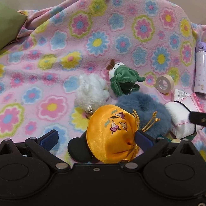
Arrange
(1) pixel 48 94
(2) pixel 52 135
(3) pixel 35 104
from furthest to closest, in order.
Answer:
(1) pixel 48 94
(3) pixel 35 104
(2) pixel 52 135

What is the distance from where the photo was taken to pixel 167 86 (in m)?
0.271

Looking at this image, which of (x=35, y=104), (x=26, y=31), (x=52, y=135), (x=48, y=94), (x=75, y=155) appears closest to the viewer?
(x=52, y=135)

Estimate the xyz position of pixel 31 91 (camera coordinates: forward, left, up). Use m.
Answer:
(0.232, 0.163, 0.027)

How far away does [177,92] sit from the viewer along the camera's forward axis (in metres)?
0.267

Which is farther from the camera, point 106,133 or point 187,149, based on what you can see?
point 106,133

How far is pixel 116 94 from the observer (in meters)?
0.249

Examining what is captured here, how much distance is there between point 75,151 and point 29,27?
0.427 metres

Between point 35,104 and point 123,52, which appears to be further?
point 123,52

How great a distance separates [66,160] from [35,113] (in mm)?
109

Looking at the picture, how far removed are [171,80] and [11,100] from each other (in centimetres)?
38.7

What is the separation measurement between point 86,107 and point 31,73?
176 millimetres

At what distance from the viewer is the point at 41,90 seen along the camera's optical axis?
0.240m

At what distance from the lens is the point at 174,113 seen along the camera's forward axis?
0.570ft

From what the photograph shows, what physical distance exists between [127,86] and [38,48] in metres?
0.281

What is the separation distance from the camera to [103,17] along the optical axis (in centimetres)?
26.3

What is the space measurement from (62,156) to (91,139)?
0.068m

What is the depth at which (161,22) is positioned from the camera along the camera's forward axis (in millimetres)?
254

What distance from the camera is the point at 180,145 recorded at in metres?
0.073

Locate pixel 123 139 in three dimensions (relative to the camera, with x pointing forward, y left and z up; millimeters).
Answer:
(127, -23, -41)

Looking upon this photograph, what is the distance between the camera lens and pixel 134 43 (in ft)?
0.941

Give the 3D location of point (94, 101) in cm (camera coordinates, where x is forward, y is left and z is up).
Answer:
(19.2, 1.4, 0.2)

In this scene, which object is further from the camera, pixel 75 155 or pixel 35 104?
pixel 35 104
